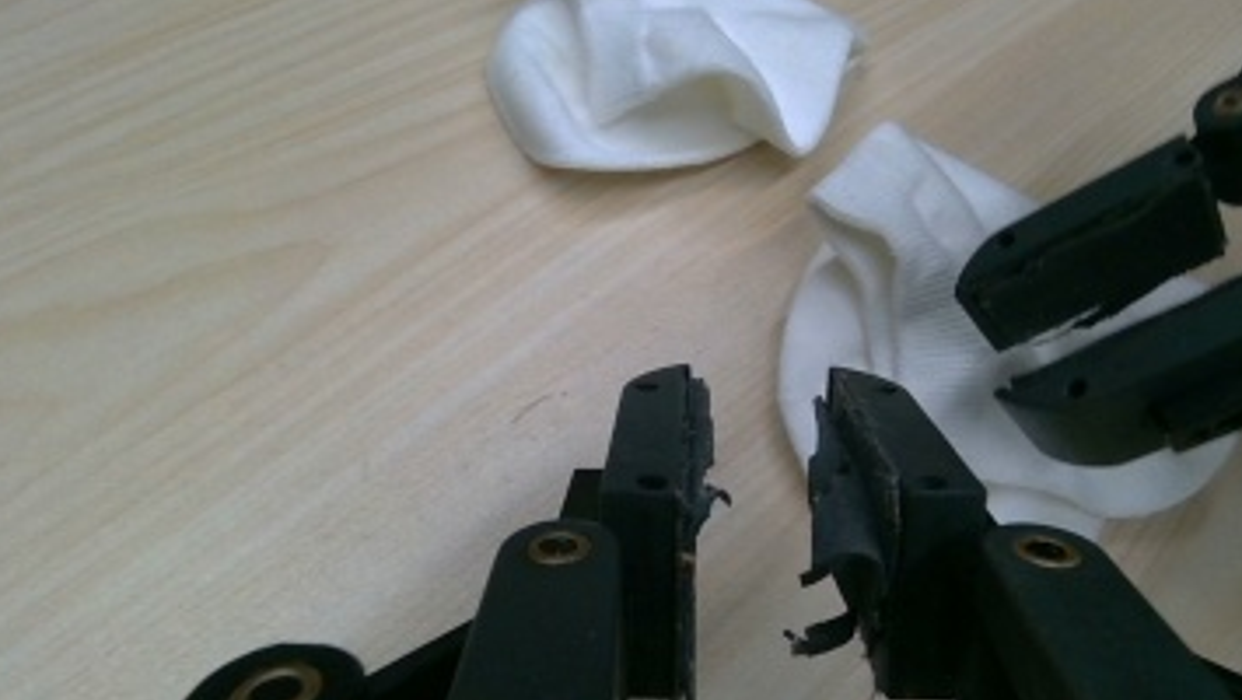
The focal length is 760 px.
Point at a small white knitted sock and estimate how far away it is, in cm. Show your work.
Pixel: (655, 71)
Edge pixels: (488, 73), (841, 73)
Span in the image = 841 − 488 = 353 px
Actual span ≈ 8.8 cm
Depth = focal length × actual span / span in the image = 760 × 8.8 / 353 = 18.9 cm
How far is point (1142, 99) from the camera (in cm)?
23.3
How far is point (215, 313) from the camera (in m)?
0.150
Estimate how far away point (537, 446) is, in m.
0.144
